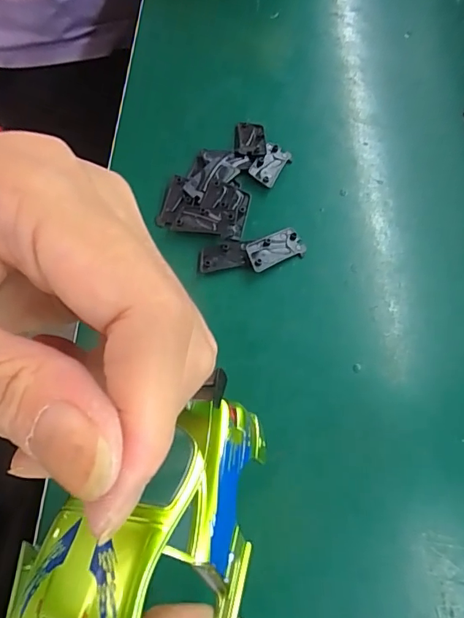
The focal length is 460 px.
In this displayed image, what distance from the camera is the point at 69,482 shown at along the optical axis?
0.079m

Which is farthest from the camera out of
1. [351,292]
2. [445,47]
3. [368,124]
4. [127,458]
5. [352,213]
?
[445,47]

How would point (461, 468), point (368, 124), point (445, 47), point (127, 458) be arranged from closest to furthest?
point (127, 458), point (368, 124), point (445, 47), point (461, 468)

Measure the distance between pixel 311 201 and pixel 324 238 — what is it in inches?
1.05

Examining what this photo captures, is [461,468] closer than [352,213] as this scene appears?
No

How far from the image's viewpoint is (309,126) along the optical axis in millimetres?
302

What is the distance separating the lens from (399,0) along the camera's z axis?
37.7cm

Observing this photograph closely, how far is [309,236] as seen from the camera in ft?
0.850

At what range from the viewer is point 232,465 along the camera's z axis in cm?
12.7

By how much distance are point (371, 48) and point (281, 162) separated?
133 millimetres

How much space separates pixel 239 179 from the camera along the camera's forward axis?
0.897ft

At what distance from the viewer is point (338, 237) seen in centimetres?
25.9

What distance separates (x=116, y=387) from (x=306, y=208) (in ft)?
0.676

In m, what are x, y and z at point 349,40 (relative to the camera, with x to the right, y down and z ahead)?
(0.085, -0.194, 0.344)

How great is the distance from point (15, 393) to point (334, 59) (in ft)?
1.093

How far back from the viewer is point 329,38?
0.348m

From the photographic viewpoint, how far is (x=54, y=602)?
0.344ft

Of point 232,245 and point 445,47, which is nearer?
point 232,245

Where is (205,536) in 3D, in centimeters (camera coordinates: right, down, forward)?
(-0.7, 5.6, 11.3)

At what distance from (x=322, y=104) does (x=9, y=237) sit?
274 millimetres

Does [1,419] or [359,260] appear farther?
[359,260]

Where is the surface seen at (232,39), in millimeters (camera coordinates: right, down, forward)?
(0, -306, 534)
